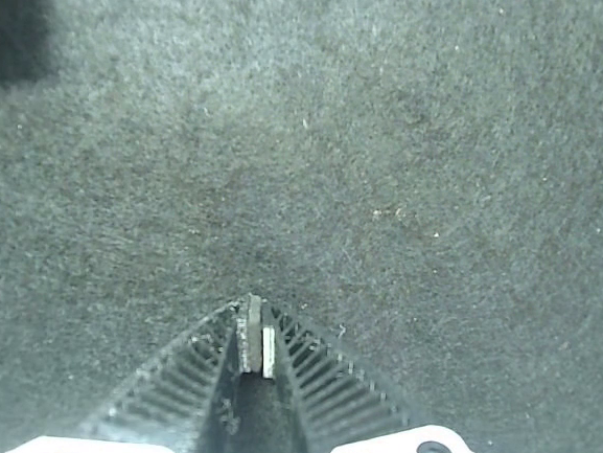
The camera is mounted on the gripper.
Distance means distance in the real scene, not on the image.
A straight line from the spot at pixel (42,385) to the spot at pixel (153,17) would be 105mm long.
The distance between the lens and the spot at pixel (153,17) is 124mm.
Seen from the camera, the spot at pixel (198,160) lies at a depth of 128mm.
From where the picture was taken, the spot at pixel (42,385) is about 132mm away.
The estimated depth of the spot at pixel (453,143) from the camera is 132mm.
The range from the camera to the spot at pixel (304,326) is 121mm.
